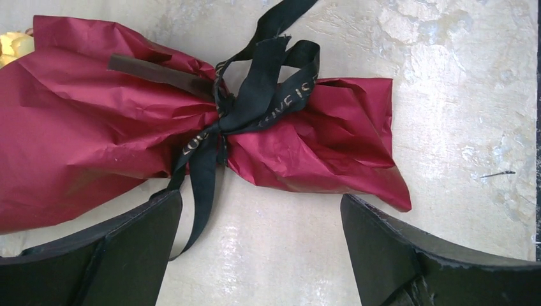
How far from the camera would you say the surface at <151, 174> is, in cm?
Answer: 22.4 centimeters.
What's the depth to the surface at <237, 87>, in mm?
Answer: 288 millimeters.
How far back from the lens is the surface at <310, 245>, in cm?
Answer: 26.2 centimeters.
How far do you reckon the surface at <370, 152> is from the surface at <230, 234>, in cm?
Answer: 15.7 centimeters.
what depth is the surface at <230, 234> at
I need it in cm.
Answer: 27.7 centimeters.
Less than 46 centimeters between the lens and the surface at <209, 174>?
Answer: Yep.
